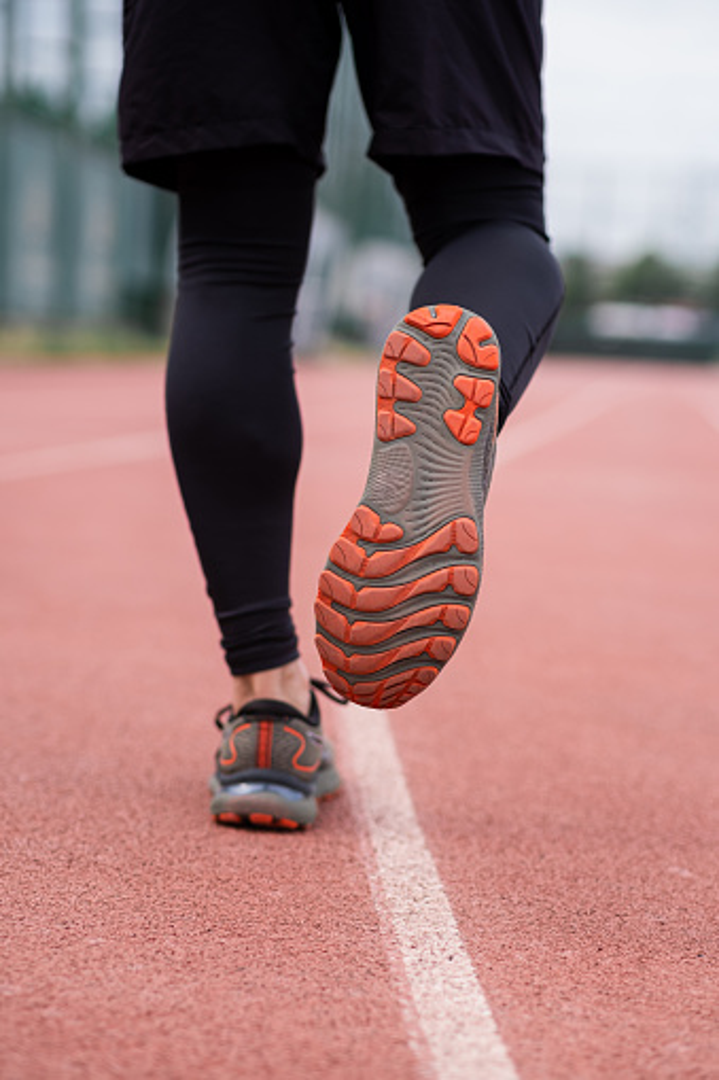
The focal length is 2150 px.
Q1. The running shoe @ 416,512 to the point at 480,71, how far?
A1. 37 centimeters

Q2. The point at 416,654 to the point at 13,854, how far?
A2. 39 centimeters

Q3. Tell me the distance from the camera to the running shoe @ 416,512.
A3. 149 centimeters

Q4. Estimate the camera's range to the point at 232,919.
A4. 155 centimeters

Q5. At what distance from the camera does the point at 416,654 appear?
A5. 150 centimeters

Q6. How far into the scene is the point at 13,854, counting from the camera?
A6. 167 centimeters

